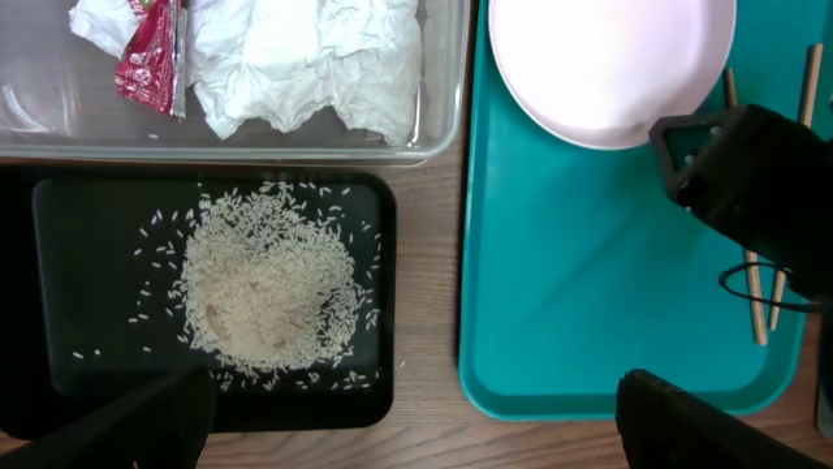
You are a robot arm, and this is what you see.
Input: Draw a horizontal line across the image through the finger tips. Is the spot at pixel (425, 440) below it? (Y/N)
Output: Y
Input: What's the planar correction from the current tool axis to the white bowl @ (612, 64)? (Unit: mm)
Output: 151 millimeters to the right / 48 millimeters up
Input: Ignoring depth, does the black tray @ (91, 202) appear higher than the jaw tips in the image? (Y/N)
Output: Y
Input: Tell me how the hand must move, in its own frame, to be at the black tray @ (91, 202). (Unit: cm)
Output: 23.6 centimeters to the left / 4.0 centimeters down / 21.2 centimeters forward
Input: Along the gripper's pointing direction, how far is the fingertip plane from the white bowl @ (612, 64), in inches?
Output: 11.1 inches
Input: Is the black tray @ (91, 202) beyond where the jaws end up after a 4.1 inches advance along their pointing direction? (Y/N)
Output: Y
